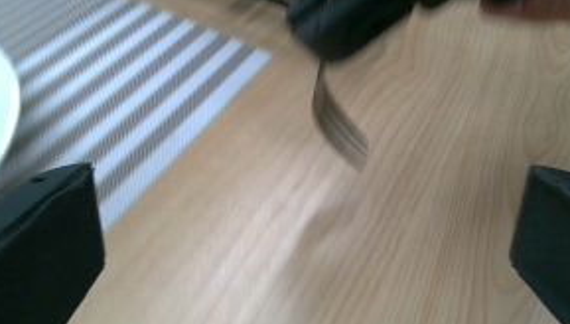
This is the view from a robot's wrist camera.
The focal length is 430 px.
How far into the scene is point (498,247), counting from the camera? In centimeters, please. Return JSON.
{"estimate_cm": 23.1}
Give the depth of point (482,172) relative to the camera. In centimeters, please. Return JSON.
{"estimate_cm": 26.4}
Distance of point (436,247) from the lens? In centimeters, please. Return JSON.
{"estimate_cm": 22.9}
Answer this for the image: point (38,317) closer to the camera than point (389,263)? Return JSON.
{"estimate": true}
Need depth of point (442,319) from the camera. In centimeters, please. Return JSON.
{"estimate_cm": 20.5}
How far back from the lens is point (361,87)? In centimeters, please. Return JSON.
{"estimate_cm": 30.8}
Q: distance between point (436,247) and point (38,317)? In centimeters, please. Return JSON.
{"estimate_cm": 20.5}
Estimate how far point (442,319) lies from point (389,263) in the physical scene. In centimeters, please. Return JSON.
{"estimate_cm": 3.7}
